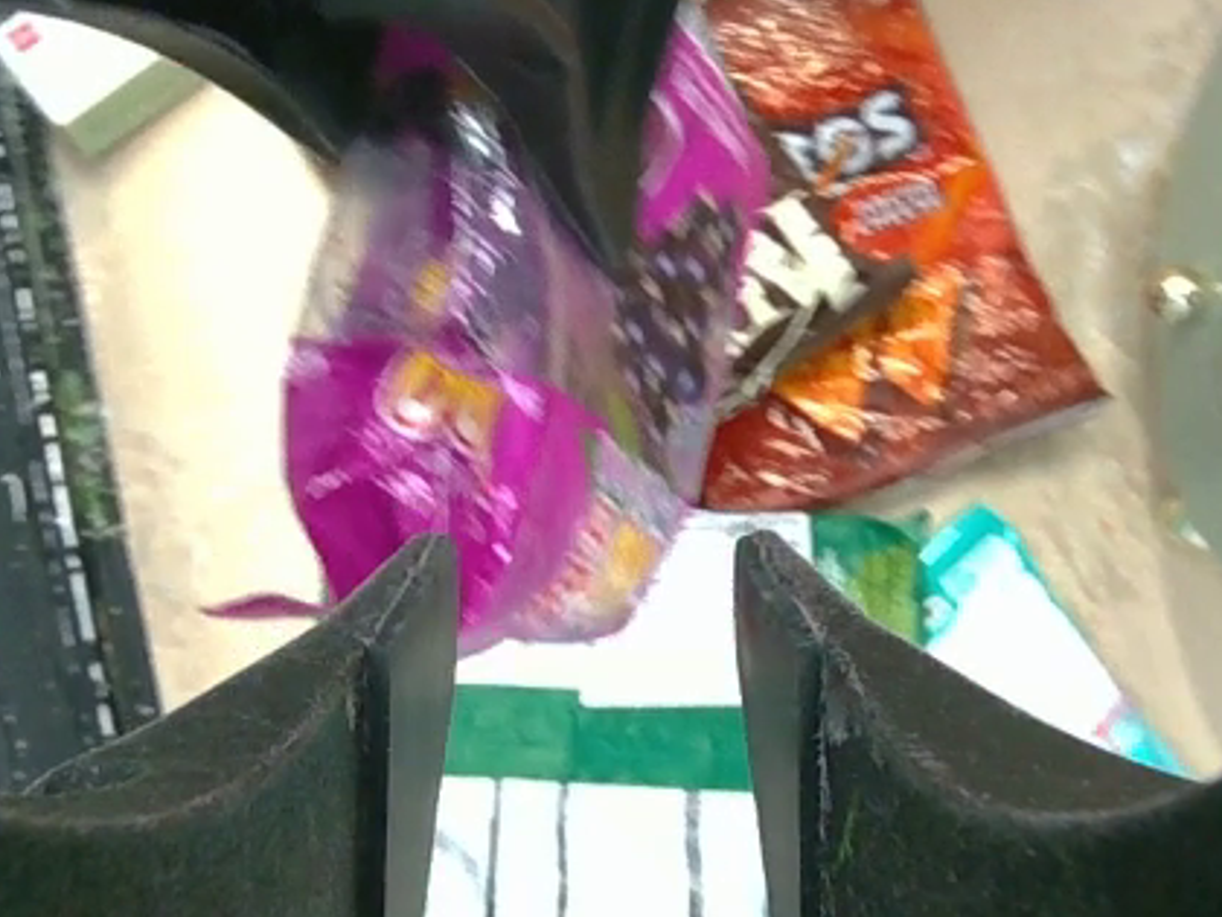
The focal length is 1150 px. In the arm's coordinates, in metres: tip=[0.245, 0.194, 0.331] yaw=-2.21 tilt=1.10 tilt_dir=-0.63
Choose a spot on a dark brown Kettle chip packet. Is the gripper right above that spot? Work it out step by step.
Dark brown Kettle chip packet: at (906, 342)
Where the gripper would land: (608, 590)
Gap right in the picture ≈ 0.113 m
Gap up in the picture ≈ 0.111 m
Picture right, in the arm's axes = (cos(yaw), sin(yaw)) = (cos(-2.21), sin(-2.21)) = (-0.597, -0.803)
Picture up, in the arm's axes = (-sin(yaw), cos(yaw)) = (0.803, -0.597)
Move = gap right * picture right + gap up * picture up = 0.113 * (-0.597, -0.803) + 0.111 * (0.803, -0.597) = (0.022, -0.157) m
Goal = tip + move = (0.245, 0.194) + (0.022, -0.157) = (0.267, 0.037) m
Distance to move = sqrt(0.022^2 + (-0.157)^2) = 0.159 m
Lined up (within 0.02 m)? 0.159 >= 0.02, so no
